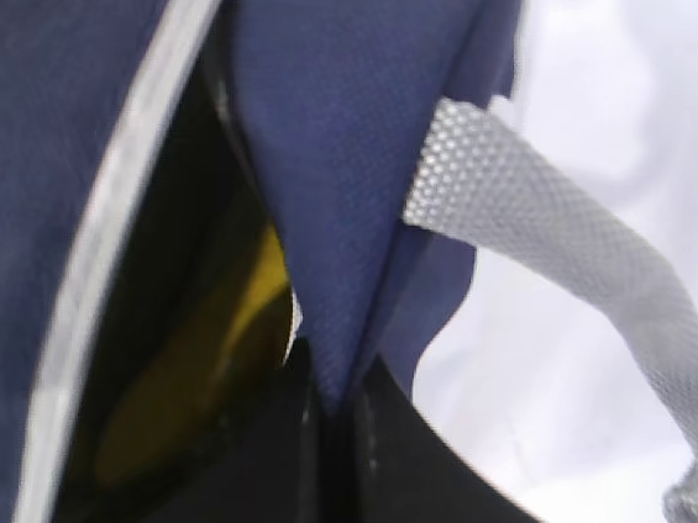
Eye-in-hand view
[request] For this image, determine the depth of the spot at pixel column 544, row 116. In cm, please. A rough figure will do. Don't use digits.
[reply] Thirty-two centimetres.
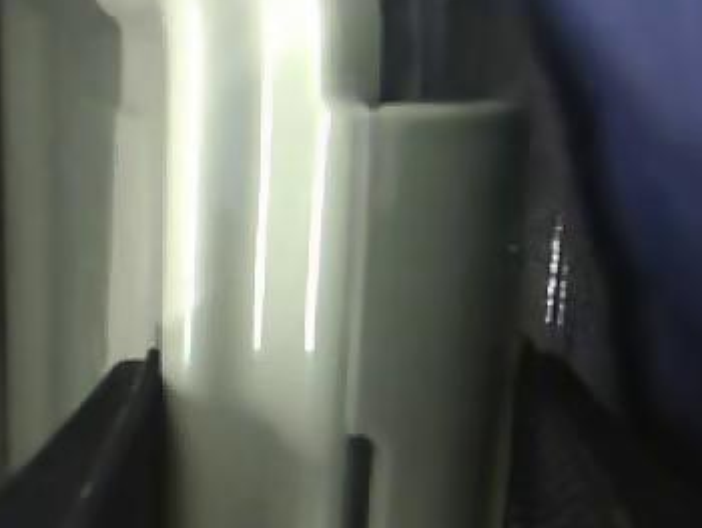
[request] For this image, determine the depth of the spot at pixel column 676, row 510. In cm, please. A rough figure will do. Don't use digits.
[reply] Eight centimetres.
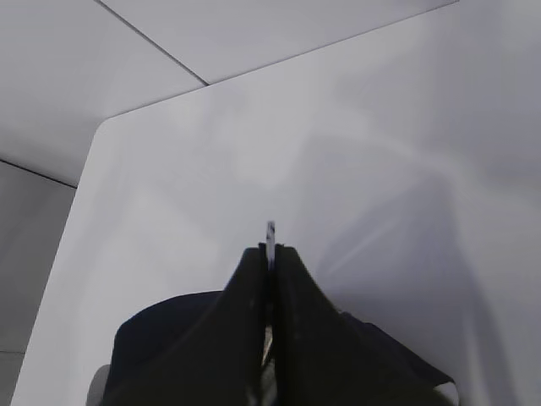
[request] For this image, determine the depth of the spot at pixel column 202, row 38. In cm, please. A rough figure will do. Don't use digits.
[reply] Forty-seven centimetres.
